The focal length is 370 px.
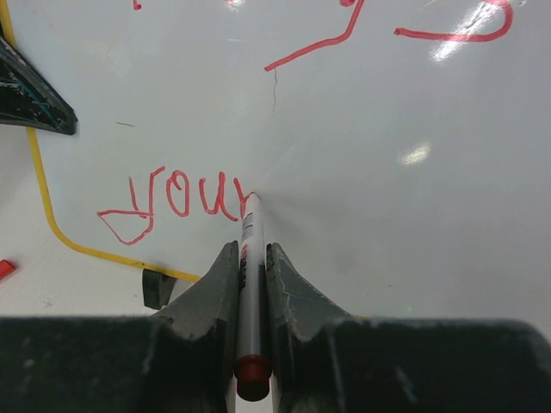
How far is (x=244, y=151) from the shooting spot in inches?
8.58

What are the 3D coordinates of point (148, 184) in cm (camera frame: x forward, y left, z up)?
(24.3, 8.5, 1.5)

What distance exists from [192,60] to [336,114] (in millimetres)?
82

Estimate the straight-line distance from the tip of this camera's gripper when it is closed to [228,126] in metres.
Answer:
0.091

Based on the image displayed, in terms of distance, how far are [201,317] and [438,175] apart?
6.56 inches

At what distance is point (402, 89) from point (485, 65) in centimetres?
3.6

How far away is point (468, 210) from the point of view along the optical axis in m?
0.207

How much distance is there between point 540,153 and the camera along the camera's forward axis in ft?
0.613

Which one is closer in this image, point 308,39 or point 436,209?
point 308,39

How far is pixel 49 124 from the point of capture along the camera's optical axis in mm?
224

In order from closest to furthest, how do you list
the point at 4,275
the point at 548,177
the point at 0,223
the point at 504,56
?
the point at 504,56 < the point at 548,177 < the point at 4,275 < the point at 0,223

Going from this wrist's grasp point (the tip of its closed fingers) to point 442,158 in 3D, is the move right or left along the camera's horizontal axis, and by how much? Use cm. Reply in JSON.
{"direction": "right", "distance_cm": 9.5}

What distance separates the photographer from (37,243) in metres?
0.300

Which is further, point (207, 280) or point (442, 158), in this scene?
point (442, 158)

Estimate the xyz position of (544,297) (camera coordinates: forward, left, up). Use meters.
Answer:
(0.223, -0.157, -0.053)

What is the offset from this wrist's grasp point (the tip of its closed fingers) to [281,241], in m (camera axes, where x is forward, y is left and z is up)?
(0.092, -0.012, -0.005)

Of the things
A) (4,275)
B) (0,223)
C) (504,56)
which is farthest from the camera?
(0,223)

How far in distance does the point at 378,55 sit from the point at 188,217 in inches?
5.93

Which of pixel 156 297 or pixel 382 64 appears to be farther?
pixel 156 297

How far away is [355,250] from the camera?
233mm

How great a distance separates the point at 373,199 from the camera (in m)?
0.215

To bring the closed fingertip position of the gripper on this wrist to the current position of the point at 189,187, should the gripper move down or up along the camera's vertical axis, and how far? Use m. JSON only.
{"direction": "up", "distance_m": 0.030}

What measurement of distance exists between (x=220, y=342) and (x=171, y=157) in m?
0.180

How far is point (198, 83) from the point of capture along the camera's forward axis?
0.204 meters

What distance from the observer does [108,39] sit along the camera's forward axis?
20.1 centimetres

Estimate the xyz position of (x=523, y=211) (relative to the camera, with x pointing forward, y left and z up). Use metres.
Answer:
(0.202, -0.131, -0.003)

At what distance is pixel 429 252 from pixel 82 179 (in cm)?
23.2
